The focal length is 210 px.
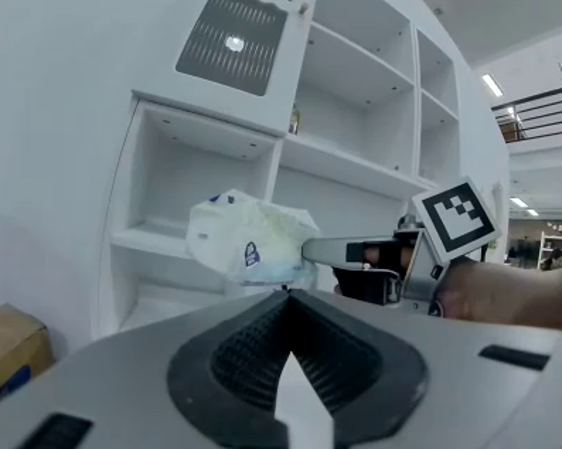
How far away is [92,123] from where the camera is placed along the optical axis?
1.483 ft

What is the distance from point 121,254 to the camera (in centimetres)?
37.4

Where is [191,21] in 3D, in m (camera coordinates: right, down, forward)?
(-0.180, -0.385, 0.282)

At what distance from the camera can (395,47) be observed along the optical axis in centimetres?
56.3

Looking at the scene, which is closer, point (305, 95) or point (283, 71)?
point (283, 71)

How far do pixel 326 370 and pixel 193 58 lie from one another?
46.2 centimetres

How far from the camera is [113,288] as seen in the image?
35.6 cm

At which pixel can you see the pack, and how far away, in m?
[242, 237], 0.211 m

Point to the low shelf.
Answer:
(156, 237)

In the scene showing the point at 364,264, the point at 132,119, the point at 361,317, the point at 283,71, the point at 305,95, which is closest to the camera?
the point at 361,317

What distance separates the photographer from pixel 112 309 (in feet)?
1.180

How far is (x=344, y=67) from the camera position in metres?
0.510

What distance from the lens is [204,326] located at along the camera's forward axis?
0.256 ft

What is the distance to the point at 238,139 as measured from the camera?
40.8 centimetres

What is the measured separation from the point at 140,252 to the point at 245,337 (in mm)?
578

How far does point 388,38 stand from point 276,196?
77.3 centimetres

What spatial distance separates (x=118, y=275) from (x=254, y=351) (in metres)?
0.431

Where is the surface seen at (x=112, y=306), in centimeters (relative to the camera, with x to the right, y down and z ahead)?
(-32.6, 17.5, 35.8)

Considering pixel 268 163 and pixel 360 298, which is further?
pixel 268 163
